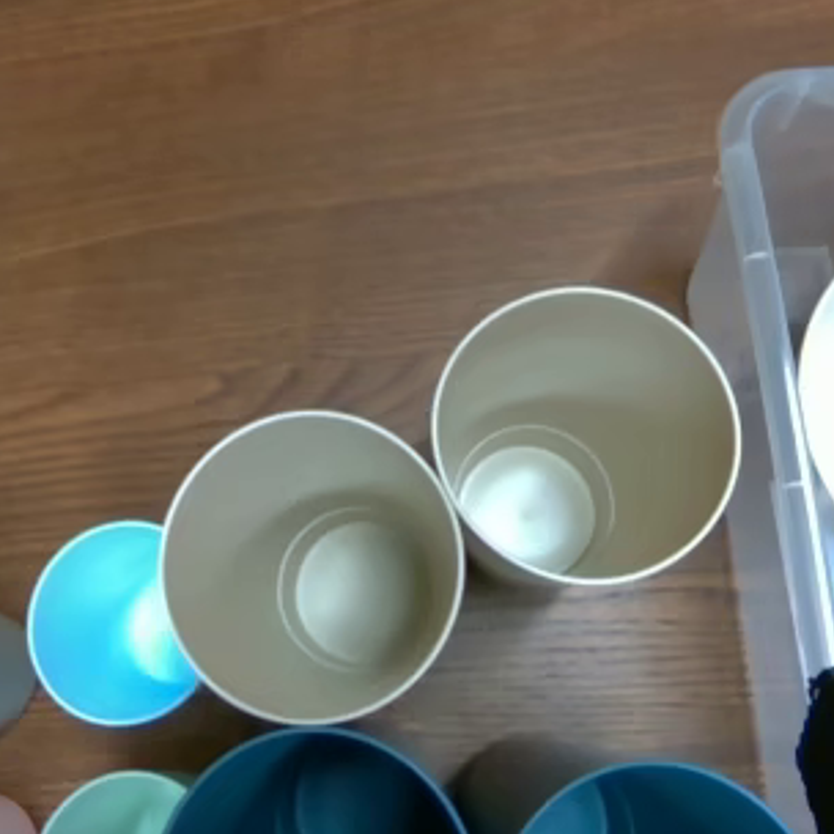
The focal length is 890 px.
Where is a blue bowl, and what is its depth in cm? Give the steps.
Position in the image: (116, 676)
Edges: (82, 536), (128, 725)
Size in pixels = √((128 - 82)² + (725 - 536)²) = 195 px
Physical size ≈ 7.6 cm
Distance from the camera = focal length · physical size / size in pixels = 890 · 7.6 / 195 = 34.7 cm
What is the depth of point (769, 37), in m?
0.489
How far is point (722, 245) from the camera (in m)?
0.354
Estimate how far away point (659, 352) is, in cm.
29.1
